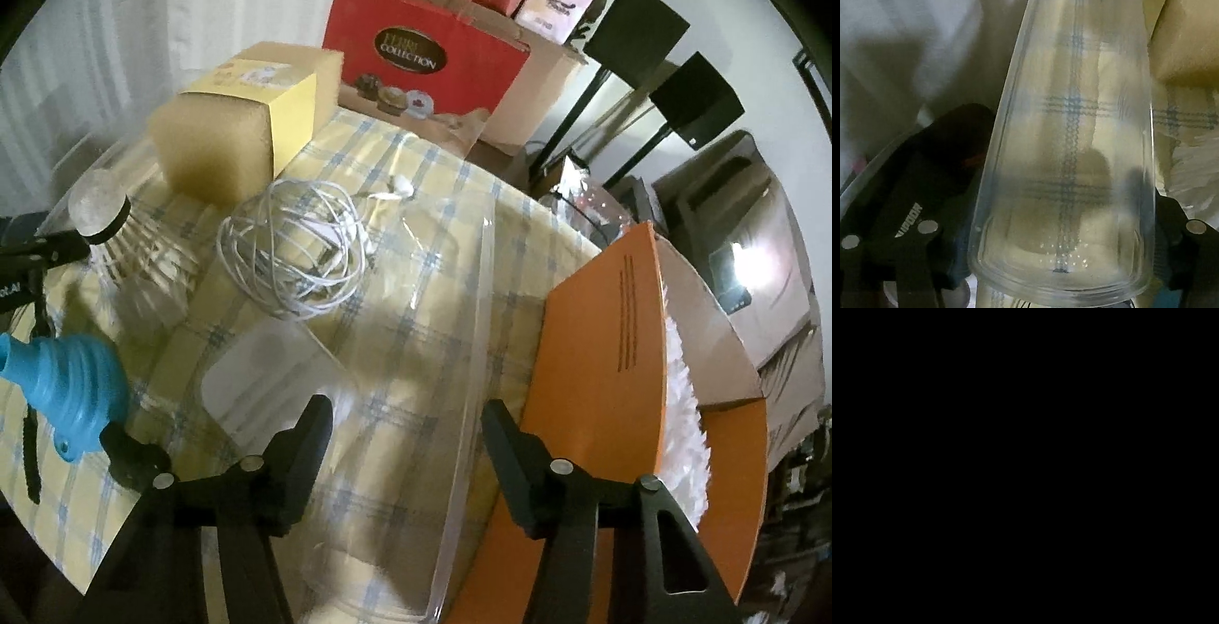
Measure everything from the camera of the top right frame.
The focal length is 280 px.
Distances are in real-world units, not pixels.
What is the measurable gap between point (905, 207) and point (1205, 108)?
34.4 cm

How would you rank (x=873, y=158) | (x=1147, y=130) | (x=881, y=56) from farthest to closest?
(x=873, y=158)
(x=881, y=56)
(x=1147, y=130)

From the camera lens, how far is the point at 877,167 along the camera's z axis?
306 mm

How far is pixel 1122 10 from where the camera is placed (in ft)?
0.506

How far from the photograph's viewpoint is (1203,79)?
137mm

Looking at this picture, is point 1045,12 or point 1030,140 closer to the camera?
point 1030,140

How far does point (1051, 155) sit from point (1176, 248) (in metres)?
0.074

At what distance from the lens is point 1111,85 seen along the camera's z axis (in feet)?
0.456

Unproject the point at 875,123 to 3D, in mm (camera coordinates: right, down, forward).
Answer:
(-176, -27, 281)

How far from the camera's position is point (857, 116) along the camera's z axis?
25.1 cm

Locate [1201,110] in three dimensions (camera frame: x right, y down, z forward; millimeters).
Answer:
(102, -23, 142)

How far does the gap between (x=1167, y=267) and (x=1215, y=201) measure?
0.201 ft

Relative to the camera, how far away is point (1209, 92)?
14.4 cm

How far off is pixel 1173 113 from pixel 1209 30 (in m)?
0.054

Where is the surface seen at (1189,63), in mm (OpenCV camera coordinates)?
(88, -47, 129)

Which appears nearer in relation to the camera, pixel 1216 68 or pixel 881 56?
pixel 1216 68

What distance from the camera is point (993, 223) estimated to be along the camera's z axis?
0.094 metres

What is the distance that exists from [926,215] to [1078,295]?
0.998 feet

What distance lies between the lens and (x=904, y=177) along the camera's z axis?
0.336 metres

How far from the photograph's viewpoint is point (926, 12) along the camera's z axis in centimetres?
21.6

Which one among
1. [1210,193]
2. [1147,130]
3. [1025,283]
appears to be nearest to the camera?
[1025,283]

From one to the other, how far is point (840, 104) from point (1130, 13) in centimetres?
26.3

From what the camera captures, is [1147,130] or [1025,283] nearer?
[1025,283]
